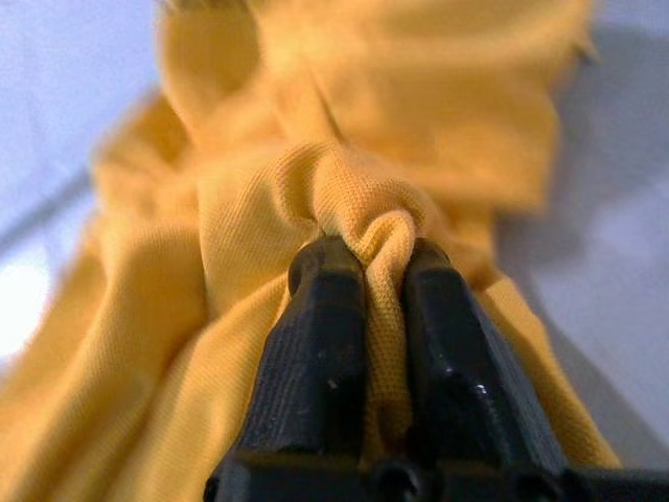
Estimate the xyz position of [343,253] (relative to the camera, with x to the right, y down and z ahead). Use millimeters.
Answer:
(2, 1, 82)

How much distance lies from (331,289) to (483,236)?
0.07 meters

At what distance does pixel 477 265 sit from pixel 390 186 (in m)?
0.03

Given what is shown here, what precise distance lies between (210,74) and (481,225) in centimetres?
12.1

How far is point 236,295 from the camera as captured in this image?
4.25 inches

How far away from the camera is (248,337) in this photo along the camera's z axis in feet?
0.31

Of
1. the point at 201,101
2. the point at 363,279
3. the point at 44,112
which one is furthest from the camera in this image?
the point at 44,112

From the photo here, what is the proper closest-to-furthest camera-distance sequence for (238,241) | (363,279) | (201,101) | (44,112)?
(363,279), (238,241), (201,101), (44,112)

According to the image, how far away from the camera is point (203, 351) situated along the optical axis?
9.7 cm

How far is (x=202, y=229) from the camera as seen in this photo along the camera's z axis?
10.5 centimetres

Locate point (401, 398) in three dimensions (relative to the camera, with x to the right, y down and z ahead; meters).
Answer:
(0.011, 0.023, 0.066)

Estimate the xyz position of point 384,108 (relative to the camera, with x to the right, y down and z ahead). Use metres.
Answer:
(0.014, -0.038, 0.117)

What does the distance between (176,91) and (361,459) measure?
0.517 ft

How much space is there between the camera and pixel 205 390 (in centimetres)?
9.0

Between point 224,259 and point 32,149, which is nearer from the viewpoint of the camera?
point 224,259

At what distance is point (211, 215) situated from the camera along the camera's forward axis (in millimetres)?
103

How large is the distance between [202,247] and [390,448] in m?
0.07

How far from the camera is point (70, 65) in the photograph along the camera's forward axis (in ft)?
0.88

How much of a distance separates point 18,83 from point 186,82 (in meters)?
0.16

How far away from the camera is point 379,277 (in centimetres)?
7.5

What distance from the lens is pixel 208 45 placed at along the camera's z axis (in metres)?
0.17

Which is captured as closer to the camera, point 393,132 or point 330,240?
point 330,240

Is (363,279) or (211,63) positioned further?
(211,63)
